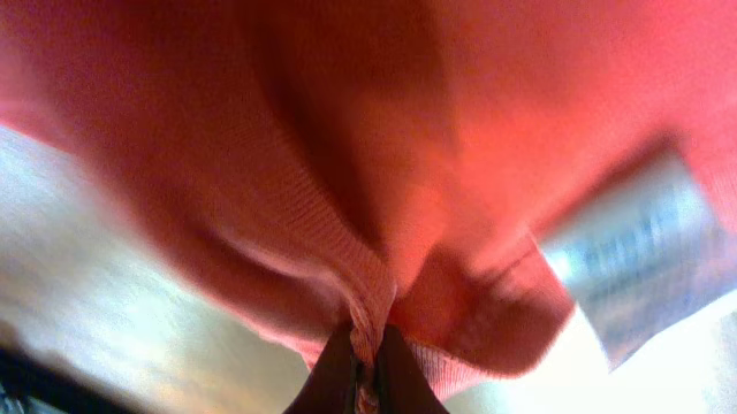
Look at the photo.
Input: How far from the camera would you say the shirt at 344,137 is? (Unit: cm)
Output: 12.1 cm
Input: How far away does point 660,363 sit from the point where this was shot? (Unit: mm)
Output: 144 mm
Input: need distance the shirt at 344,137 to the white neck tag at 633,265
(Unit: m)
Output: 0.103 m
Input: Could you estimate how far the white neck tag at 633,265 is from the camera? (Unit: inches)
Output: 4.8 in
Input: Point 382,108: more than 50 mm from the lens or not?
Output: yep
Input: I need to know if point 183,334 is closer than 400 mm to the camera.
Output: yep
